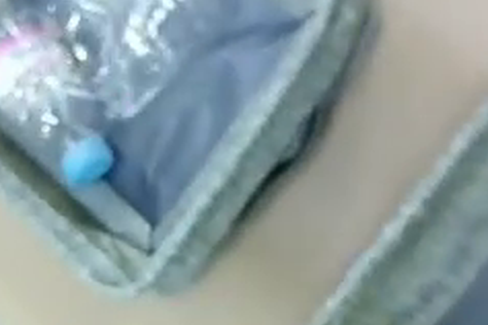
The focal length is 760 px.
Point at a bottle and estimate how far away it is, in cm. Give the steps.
Pixel: (33, 77)
Endpoints: (1, 105), (68, 45)
Apparent size = √((68 - 1)² + (105 - 45)²) = 90 px
True size ≈ 5.9 cm
Depth = focal length × true size / apparent size = 760 × 5.9 / 90 = 49.8 cm
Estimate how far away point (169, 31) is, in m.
0.473
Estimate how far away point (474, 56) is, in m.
0.380
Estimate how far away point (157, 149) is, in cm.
47.9
